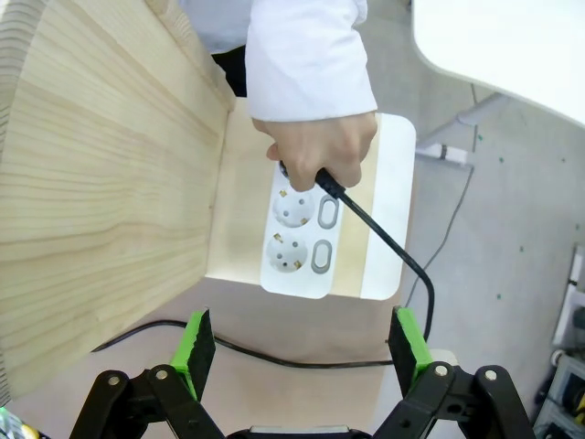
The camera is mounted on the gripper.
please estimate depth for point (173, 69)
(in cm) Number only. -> 19.2
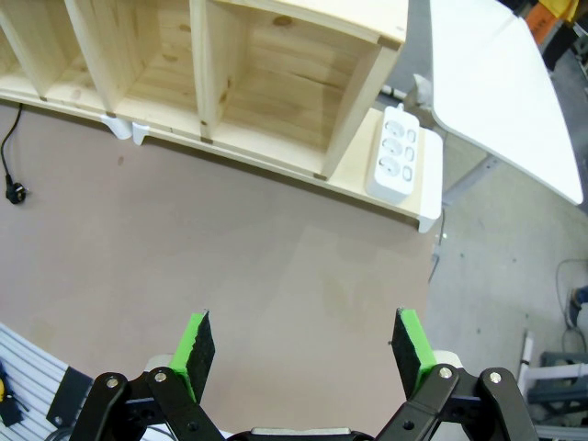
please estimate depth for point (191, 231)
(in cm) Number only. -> 51.1
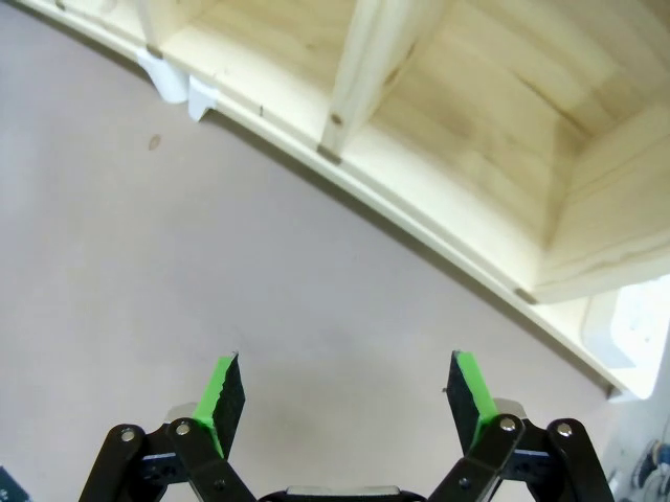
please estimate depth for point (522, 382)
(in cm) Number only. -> 32.2
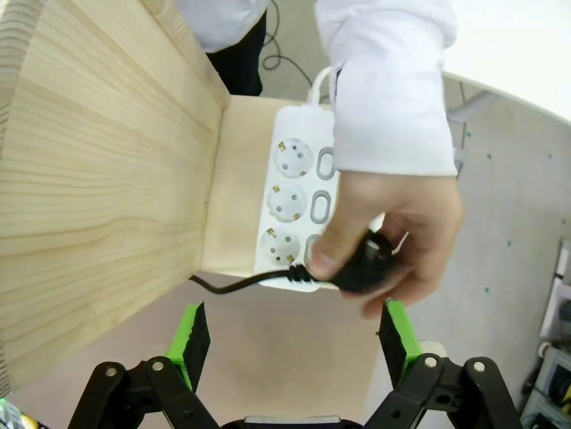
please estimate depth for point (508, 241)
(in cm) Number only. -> 124.2
